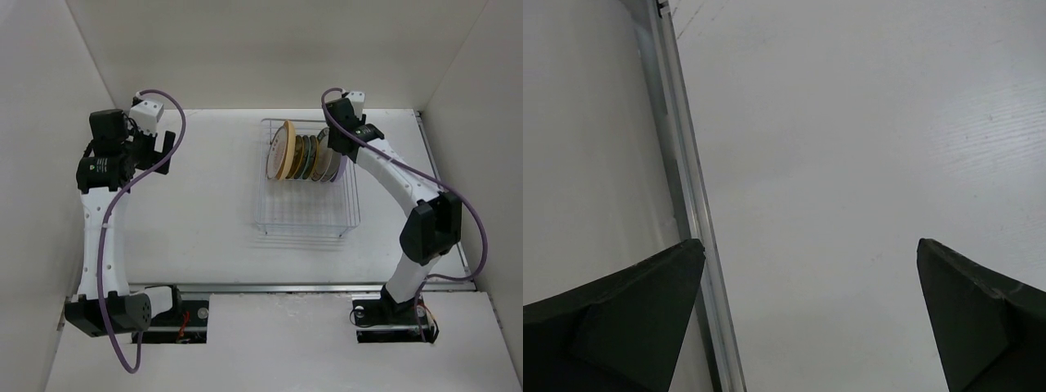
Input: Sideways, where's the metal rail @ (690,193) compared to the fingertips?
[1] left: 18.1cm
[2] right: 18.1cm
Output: [1]
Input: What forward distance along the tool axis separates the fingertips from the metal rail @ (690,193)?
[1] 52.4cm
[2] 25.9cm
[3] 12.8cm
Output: [2]
